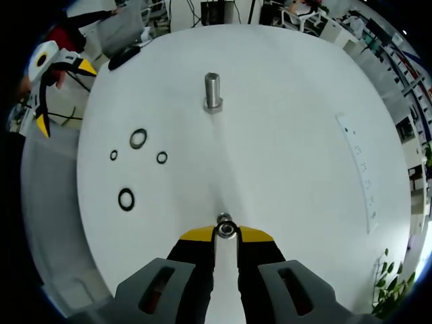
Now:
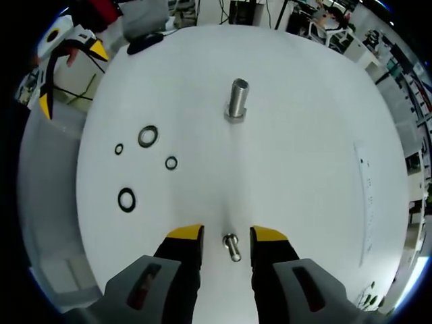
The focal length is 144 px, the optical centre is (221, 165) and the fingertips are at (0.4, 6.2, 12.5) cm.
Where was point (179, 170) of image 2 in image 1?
[169, 163]
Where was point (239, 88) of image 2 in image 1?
[211, 80]
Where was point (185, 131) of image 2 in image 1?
[171, 128]
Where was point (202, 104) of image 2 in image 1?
[183, 102]
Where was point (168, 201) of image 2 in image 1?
[163, 193]
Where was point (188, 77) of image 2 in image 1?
[167, 80]
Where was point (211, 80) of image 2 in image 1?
[188, 79]
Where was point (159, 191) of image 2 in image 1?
[154, 185]
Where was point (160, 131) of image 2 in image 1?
[148, 132]
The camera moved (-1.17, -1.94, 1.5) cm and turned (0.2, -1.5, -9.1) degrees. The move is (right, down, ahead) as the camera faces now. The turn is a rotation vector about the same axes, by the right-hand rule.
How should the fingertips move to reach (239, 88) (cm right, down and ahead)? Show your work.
Same point in image 1: (211, 80)
Lens distortion: too large to triangulate
Depth by eye ≈ 13.6 cm
Right of the camera ≈ 2.0 cm
Down from the camera ≈ -8.1 cm
From the fingertips = (right, down, depth) − fingertips = (2.0, -8.1, 13.6) − (0.4, 6.2, 12.5) = (1.6, -14.3, 1.1) cm
Between the fingers? no
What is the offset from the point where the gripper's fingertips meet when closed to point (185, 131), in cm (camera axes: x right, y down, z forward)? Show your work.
Same point in image 1: (171, 128)
Lens distortion: small
With the camera's turn undone = (171, 128) rotated by (-0.2, 1.5, 9.1) degrees = (182, 122)
Parallax in y = 122 − 131 = -9 px, too small to triangulate
Depth by eye ≈ 19.0 cm
Right of the camera ≈ -4.9 cm
Down from the camera ≈ -4.6 cm
From the fingertips = (right, down, depth) − fingertips = (-4.9, -4.6, 19.0) − (0.4, 6.2, 12.5) = (-5.3, -10.8, 6.5) cm
Between the fingers? no
